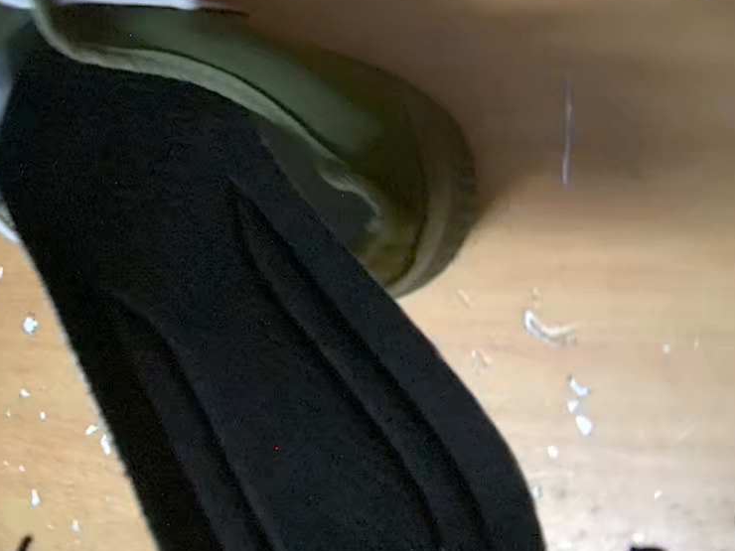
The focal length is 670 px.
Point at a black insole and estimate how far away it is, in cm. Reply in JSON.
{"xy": [332, 490], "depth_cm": 12.6}
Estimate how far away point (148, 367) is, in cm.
15.4
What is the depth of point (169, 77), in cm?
18.3
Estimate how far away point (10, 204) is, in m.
0.195
